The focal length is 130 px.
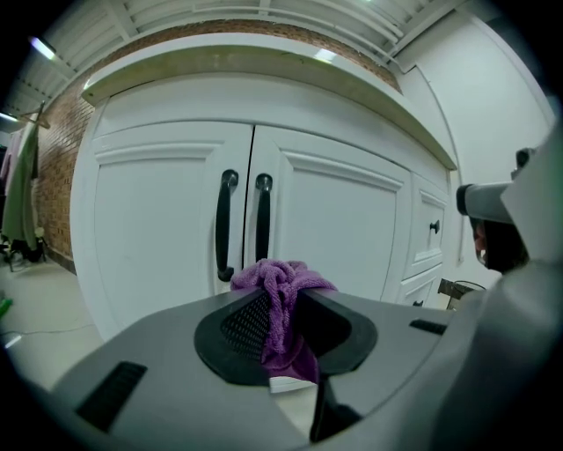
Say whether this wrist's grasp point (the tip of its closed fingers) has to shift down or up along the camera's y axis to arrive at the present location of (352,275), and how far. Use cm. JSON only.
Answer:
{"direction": "down", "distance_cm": 2.8}

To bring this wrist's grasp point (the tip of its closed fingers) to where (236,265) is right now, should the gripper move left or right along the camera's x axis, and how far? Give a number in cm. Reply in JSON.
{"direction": "left", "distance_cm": 6.0}

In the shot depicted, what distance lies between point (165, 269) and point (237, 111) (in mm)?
214

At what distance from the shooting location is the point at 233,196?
0.136m

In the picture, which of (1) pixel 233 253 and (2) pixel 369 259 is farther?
(2) pixel 369 259

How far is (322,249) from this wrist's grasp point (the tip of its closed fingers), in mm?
73

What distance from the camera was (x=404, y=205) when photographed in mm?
191

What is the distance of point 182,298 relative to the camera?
0.133 metres

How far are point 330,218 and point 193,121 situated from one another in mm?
210

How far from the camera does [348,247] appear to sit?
0.174 meters

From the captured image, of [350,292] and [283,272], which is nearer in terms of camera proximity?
[283,272]

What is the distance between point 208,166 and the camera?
0.430 feet

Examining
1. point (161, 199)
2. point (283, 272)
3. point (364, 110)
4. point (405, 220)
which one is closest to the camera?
point (283, 272)

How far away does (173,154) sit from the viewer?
12.1 centimetres

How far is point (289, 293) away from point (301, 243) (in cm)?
7.7

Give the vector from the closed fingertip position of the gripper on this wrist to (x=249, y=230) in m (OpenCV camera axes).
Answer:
(-0.044, -0.044, 0.032)

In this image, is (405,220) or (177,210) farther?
(405,220)

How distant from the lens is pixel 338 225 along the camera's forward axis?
168 mm

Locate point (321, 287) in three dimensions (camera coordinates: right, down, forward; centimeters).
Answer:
(3.0, 4.9, 9.2)

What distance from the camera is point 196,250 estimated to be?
0.444ft

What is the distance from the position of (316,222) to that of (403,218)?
0.592 feet

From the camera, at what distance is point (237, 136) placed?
13.4 centimetres

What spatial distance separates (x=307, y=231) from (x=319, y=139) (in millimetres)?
119

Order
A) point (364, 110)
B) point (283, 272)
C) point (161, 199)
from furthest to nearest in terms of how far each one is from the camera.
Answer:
point (364, 110) → point (161, 199) → point (283, 272)

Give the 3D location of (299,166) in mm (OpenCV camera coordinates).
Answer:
(21, -67, 151)

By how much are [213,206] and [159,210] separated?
70 mm

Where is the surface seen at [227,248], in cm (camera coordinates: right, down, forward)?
(-5.2, 2.6, 12.0)
